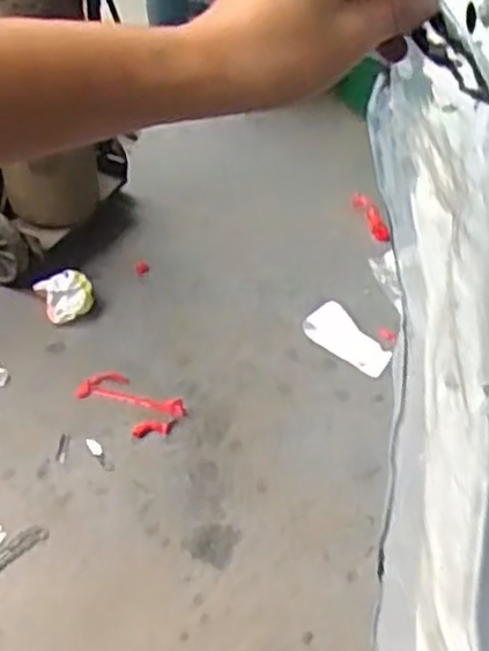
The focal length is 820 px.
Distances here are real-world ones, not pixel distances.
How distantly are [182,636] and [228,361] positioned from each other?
0.627m

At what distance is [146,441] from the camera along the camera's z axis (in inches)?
63.88

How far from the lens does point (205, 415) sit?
1.686 meters

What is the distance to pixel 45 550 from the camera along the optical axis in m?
1.450

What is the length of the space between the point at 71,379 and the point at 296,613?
68.0 centimetres

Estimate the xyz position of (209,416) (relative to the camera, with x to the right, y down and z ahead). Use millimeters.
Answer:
(-72, 190, 1682)

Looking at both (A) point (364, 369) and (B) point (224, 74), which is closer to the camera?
(B) point (224, 74)

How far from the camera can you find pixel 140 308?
6.350ft

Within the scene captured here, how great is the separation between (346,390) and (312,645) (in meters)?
0.568

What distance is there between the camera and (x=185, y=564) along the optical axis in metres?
1.454

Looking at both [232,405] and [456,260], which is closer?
[456,260]

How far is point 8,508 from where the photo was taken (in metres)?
1.500

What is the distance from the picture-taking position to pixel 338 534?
4.857ft

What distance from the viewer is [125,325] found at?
1.857 metres

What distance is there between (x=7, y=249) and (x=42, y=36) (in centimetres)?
152.9

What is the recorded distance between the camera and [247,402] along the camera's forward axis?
5.607ft

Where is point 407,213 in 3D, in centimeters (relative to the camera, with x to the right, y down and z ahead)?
(10.5, -7.1, 54.6)

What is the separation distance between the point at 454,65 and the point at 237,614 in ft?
3.823

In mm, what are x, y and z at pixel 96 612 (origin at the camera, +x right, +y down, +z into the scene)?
(-256, 497, 1381)

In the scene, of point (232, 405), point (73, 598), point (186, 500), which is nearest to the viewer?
point (73, 598)

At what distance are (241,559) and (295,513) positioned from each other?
0.134 m

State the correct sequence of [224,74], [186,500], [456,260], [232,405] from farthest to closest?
[232,405] → [186,500] → [456,260] → [224,74]

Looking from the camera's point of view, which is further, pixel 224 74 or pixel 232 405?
pixel 232 405
